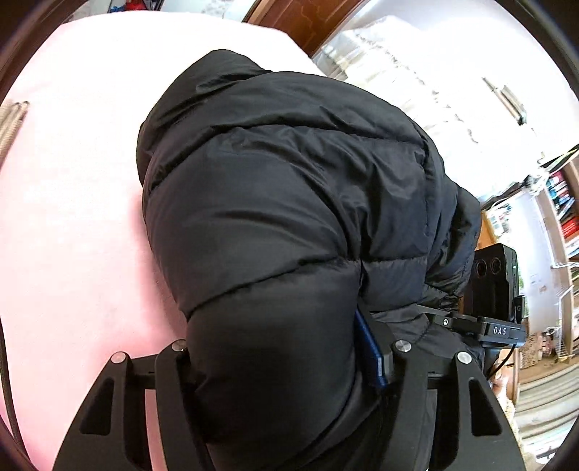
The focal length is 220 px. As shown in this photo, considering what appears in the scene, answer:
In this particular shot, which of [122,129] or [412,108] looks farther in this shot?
[412,108]

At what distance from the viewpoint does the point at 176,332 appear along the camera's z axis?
0.566ft

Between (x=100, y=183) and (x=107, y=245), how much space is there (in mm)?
76

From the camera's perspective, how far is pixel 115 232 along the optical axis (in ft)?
0.56

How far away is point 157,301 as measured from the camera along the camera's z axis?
174mm

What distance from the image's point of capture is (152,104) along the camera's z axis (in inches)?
9.66

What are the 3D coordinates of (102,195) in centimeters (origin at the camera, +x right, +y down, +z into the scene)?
(-19.9, -5.4, 17.2)

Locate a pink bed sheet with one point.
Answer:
(72, 203)

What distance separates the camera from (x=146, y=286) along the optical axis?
0.17 meters

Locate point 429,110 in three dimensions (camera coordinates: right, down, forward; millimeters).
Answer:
(690, -666, 780)

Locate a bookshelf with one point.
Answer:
[565,207]

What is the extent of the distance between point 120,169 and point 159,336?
187 mm

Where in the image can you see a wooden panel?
[308,21]

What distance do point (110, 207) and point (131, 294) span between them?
0.310ft

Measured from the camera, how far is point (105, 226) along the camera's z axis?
166 mm

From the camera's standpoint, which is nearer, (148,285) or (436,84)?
(148,285)

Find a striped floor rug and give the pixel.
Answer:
(542, 403)

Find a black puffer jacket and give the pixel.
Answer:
(290, 188)

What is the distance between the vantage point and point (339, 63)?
115.0 centimetres

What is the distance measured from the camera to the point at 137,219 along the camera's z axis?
189mm

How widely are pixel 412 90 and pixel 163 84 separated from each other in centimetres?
117.9

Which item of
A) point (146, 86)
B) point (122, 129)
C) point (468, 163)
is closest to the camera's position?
point (122, 129)
